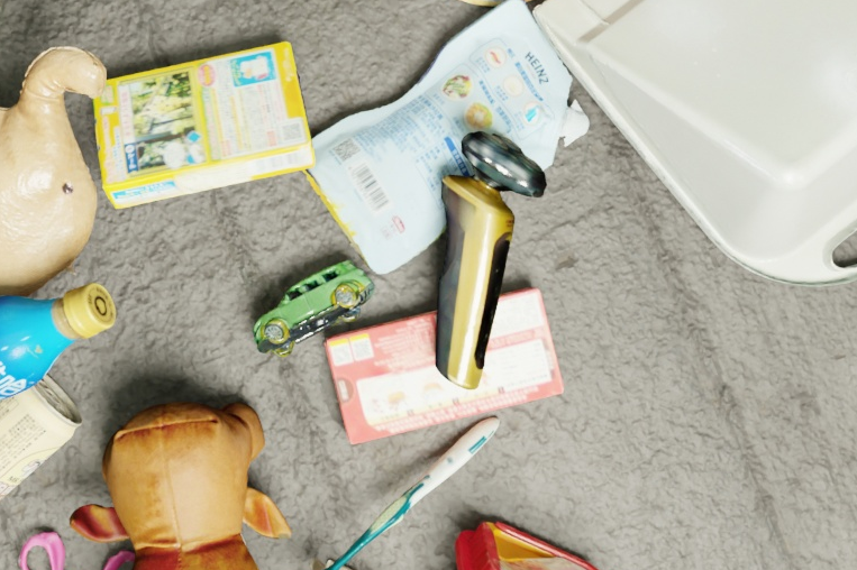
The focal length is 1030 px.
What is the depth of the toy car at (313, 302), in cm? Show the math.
Opposite edges: (254, 340), (370, 277)
Actual span across the view: about 9.0 cm
Span in pixels = sqrt((370 - 254)^2 + (340 - 277)^2) = 132 px
Distance from the camera = focal length * actual span / span in pixels = 1030 * 9.0 / 132 = 70.2 cm
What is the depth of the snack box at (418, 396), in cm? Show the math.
Opposite edges: (335, 392), (551, 339)
Actual span across the view: about 15.4 cm
Span in pixels = sqrt((551 - 335)^2 + (392 - 339)^2) = 222 px
Distance from the camera = focal length * actual span / span in pixels = 1030 * 15.4 / 222 = 71.5 cm
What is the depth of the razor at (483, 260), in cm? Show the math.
Opposite edges: (516, 144), (439, 371)
Actual span across the view: about 15.6 cm
Span in pixels = sqrt((516 - 439)^2 + (371 - 144)^2) = 240 px
Distance from the camera = focal length * actual span / span in pixels = 1030 * 15.6 / 240 = 67.0 cm
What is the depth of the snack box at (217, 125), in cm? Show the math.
Opposite edges: (97, 149), (304, 105)
Actual span across the view: about 14.2 cm
Span in pixels = sqrt((304 - 97)^2 + (149 - 105)^2) = 212 px
Distance from the camera = focal length * actual span / span in pixels = 1030 * 14.2 / 212 = 69.0 cm
